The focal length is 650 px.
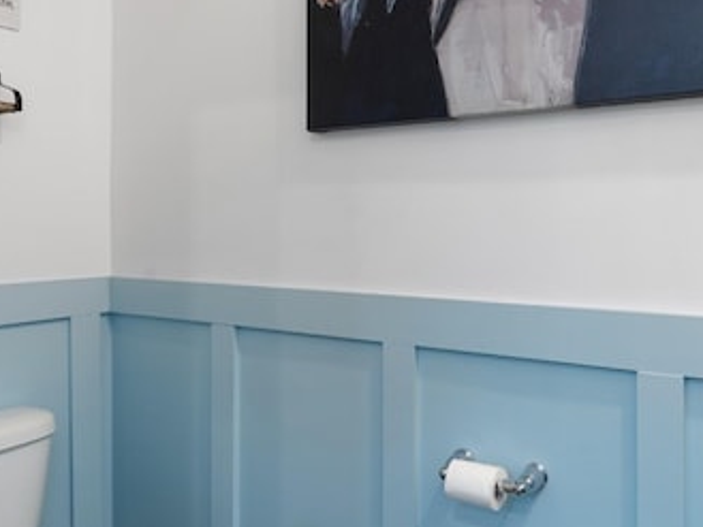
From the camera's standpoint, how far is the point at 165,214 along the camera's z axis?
1671 mm

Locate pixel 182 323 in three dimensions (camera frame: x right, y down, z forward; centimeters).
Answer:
(-39, 14, 165)

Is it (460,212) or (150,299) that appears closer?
(460,212)

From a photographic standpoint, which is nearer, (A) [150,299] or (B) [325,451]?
(B) [325,451]

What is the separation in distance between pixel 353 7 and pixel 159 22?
617mm

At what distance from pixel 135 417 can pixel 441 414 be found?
0.89m

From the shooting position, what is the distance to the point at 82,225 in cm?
177

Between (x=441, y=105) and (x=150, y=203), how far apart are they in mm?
854

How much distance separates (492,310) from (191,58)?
96 centimetres

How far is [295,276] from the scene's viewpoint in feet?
4.67

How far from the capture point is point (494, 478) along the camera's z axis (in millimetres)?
1066

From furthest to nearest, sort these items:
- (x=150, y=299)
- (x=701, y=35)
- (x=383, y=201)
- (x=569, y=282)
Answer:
1. (x=150, y=299)
2. (x=383, y=201)
3. (x=569, y=282)
4. (x=701, y=35)

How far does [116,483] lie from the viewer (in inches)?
71.8

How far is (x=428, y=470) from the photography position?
1.24 metres

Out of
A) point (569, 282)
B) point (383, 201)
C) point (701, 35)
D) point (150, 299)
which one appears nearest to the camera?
point (701, 35)

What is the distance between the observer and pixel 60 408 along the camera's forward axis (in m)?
1.75

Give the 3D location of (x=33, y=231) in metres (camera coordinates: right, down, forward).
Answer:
(-0.73, -0.08, 1.68)

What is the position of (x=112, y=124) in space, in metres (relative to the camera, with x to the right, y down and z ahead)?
(-0.60, -0.36, 1.79)

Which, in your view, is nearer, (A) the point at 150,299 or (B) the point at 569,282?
(B) the point at 569,282

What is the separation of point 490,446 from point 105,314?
1101 millimetres

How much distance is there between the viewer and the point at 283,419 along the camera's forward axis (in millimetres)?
1462

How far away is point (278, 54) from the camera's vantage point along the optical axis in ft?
4.69

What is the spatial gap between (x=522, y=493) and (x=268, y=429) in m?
0.62
